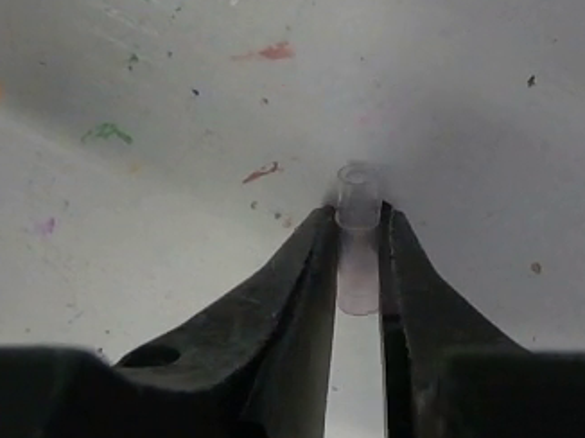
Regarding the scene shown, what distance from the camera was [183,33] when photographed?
0.432ft

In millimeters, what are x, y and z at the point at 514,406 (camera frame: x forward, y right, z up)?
(33, 10, -9)

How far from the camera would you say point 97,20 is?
133 millimetres

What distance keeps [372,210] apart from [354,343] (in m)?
0.04

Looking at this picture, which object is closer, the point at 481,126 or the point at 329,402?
the point at 481,126

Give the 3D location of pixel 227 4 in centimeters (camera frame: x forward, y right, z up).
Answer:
(12.7, -1.2, 3.9)

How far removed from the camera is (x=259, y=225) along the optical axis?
0.15 meters

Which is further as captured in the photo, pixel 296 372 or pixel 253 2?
pixel 253 2

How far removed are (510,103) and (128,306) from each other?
0.10 meters

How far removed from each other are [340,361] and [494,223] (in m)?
0.06

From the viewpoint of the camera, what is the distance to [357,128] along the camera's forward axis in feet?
0.45

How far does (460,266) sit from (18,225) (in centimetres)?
9.8

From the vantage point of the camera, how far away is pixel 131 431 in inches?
1.95

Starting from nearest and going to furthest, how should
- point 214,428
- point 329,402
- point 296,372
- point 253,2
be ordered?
point 214,428, point 296,372, point 253,2, point 329,402

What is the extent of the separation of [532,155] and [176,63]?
71mm

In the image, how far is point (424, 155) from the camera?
13.9 centimetres

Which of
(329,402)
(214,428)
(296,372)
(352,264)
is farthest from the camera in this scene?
(329,402)

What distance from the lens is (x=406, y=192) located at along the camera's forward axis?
0.14m

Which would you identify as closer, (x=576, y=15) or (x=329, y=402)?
(x=576, y=15)

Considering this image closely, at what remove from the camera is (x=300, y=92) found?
13.5 centimetres

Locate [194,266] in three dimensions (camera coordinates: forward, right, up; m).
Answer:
(0.165, -0.022, -0.010)

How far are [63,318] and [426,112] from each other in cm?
10.3

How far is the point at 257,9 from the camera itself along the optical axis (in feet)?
0.41
